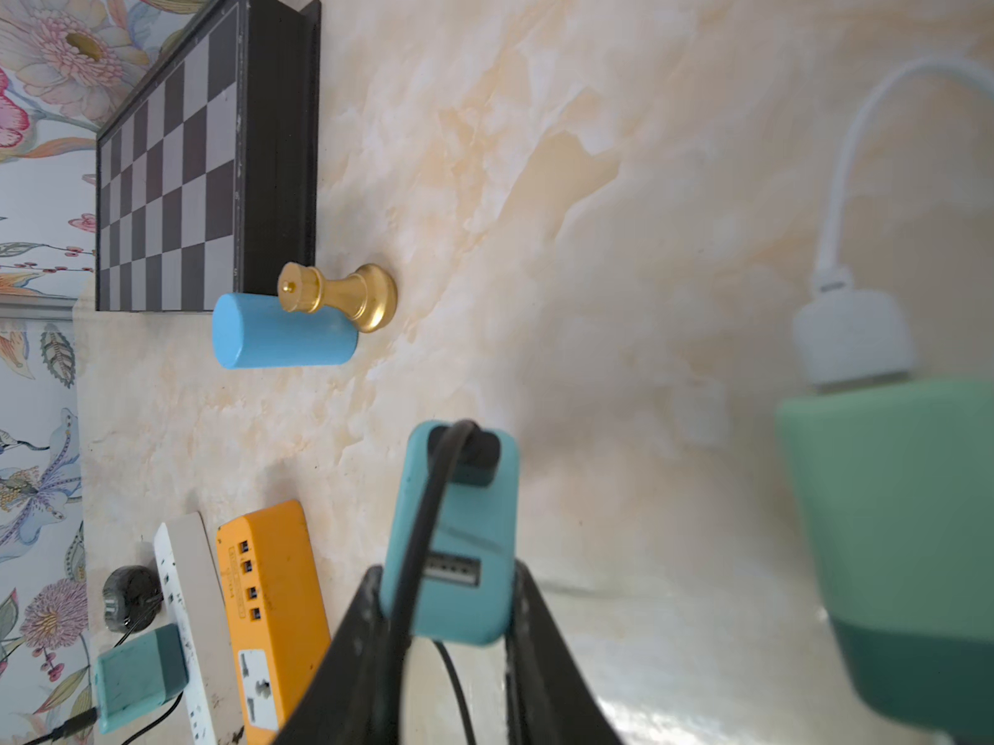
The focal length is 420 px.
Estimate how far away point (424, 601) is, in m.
0.079
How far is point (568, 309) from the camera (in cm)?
13.6
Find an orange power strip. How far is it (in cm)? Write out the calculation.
Location: (263, 544)
Edge pixels: (229, 630), (324, 615)
Apparent span = √((324 - 229)² + (630 - 615)²) = 96 px
True span ≈ 5.4 cm
Distance from the camera = focal length × true span / apparent span = 420 × 5.4 / 96 = 23.6 cm
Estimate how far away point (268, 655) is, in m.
0.204
